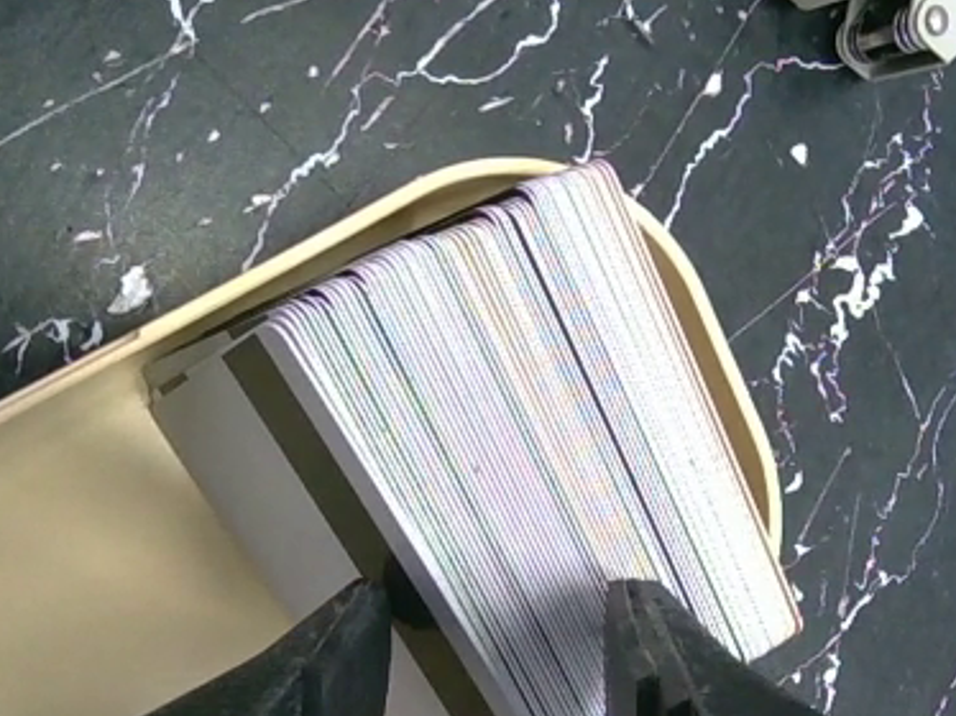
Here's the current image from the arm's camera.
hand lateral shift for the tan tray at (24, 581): Left: 0.078 m.
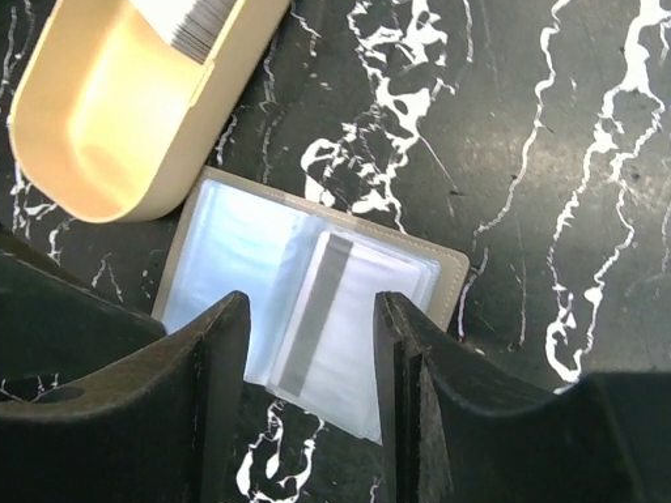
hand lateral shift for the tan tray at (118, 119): Left: 0.119 m.
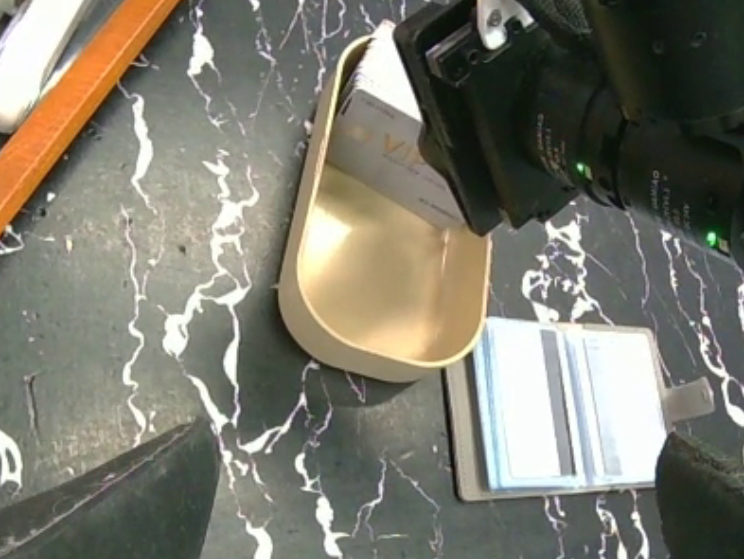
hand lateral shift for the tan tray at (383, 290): Left: 0.032 m.
